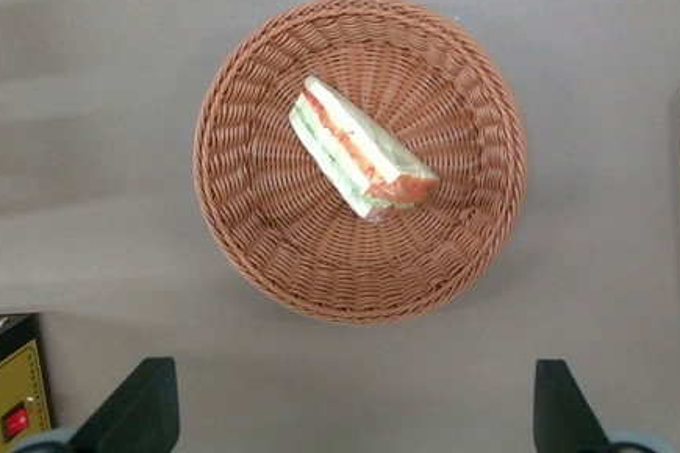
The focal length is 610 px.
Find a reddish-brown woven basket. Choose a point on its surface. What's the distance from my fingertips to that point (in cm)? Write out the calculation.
Where the fingertips would meet: at (361, 367), depth ≈ 16.3 cm
Reddish-brown woven basket: at (396, 57), depth ≈ 56.0 cm
Forward = object depth − fingertip depth = 56.0 − 16.3 = 39.7 cm
Right of the fingertips ≈ 0.3 cm
Down from the fingertips ≈ -16.0 cm
Total distance = √(forward² + right² + down²) = √(39.7² + 0.3² + (-16.0)²) = 42.8 cm
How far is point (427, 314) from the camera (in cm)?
61.4
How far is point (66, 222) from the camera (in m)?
0.603
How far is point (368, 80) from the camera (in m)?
0.563
